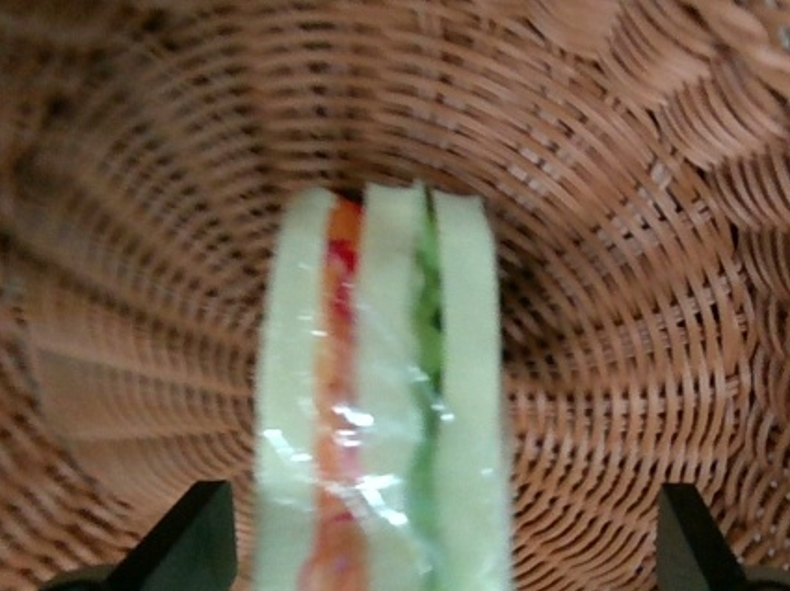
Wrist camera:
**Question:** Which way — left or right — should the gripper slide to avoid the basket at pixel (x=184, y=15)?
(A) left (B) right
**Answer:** B

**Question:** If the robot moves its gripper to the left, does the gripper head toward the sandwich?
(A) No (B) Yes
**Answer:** B

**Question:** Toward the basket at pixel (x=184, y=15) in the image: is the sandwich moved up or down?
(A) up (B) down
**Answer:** A

